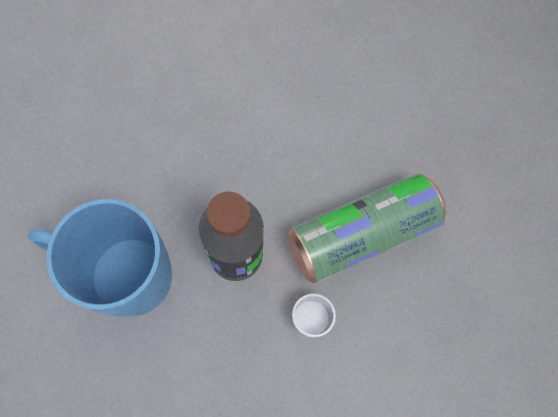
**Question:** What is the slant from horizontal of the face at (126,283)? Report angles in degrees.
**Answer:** ~0 deg

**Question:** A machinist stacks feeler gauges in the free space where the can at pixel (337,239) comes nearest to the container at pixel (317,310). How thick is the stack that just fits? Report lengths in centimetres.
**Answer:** ~1 cm

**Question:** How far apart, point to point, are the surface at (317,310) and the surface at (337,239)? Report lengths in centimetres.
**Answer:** ~7 cm

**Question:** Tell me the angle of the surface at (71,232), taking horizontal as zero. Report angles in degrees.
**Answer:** ~89 deg

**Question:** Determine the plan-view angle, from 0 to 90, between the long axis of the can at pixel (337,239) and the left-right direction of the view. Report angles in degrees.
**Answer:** ~25 deg

